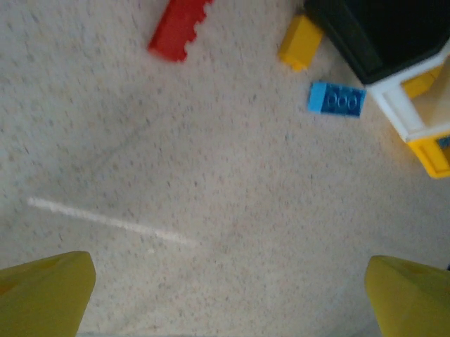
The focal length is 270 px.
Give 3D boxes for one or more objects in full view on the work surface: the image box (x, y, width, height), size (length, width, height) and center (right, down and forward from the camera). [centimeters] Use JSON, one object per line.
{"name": "blue toy block", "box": [307, 81, 59, 37], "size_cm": [6.7, 3.1, 2.4], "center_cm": [12.2, -7.7, 30.5]}

